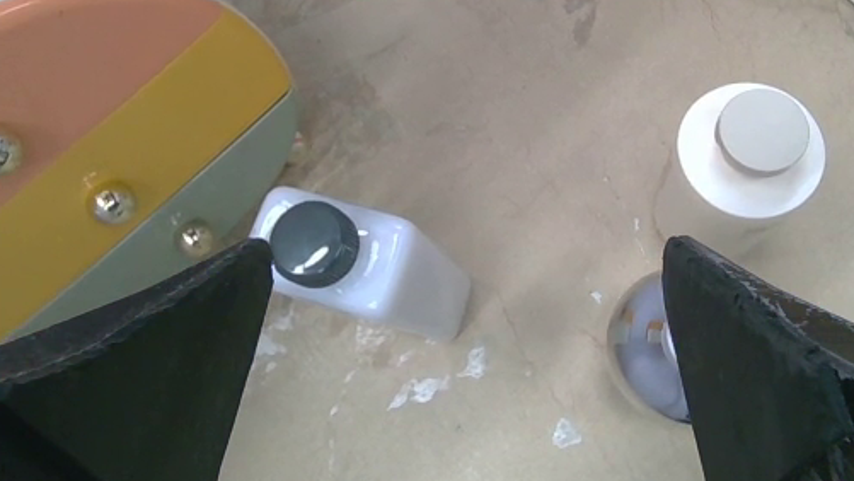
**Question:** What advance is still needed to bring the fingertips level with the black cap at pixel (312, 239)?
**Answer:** about 74 mm

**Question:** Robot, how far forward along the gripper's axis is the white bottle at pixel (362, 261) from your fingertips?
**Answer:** about 73 mm

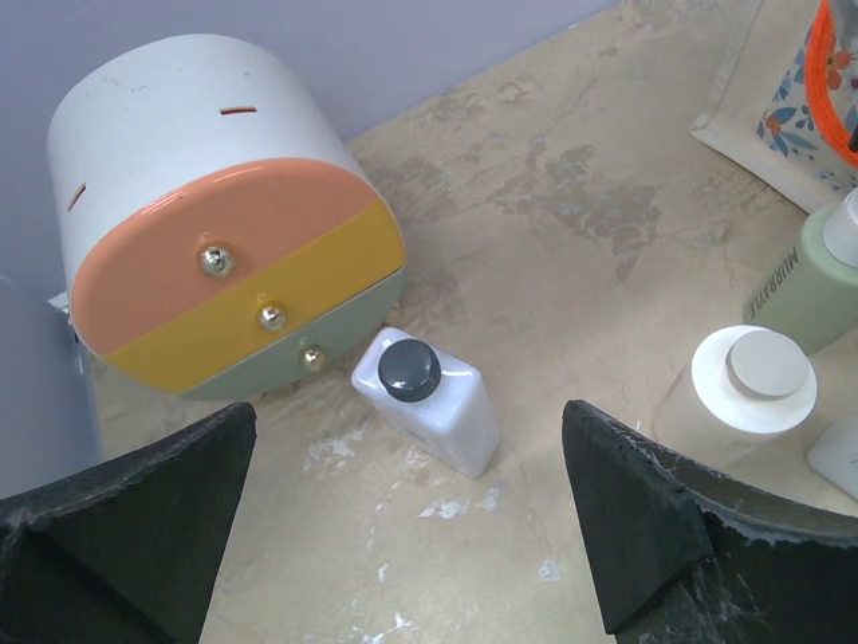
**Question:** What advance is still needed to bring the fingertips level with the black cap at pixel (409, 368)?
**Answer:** about 102 mm

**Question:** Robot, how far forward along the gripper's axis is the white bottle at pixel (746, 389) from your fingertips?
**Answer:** about 86 mm

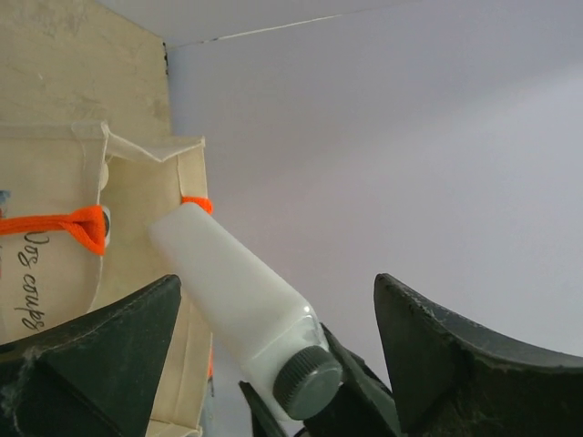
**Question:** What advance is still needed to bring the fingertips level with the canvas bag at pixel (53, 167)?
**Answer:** about 134 mm

